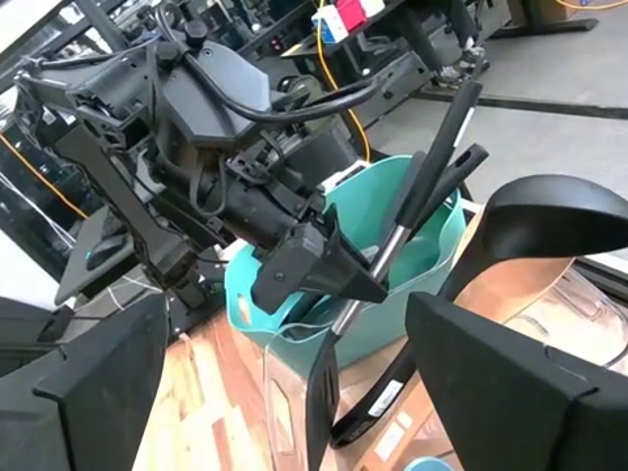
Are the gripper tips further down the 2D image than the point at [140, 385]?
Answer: No.
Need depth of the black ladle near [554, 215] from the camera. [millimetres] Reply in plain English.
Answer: Its depth is about 254 millimetres.
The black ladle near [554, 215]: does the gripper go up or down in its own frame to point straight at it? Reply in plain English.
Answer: Move the gripper down.
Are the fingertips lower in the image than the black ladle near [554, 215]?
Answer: Yes.
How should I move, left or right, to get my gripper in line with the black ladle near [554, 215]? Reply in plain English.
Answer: I'm going with right.
